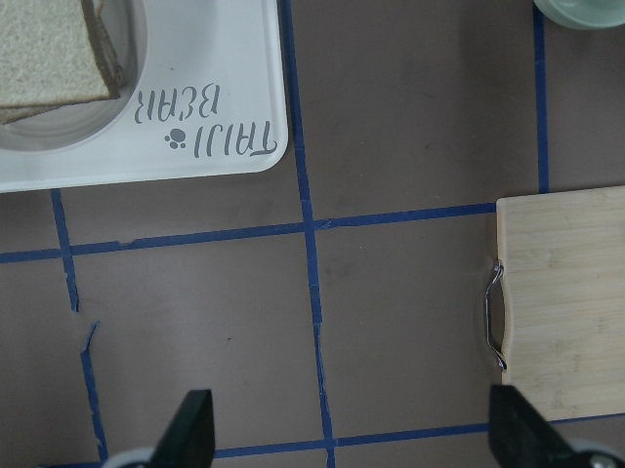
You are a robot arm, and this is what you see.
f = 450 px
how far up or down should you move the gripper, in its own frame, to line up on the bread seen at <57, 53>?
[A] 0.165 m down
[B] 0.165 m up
B

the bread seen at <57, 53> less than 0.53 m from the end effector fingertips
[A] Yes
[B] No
A

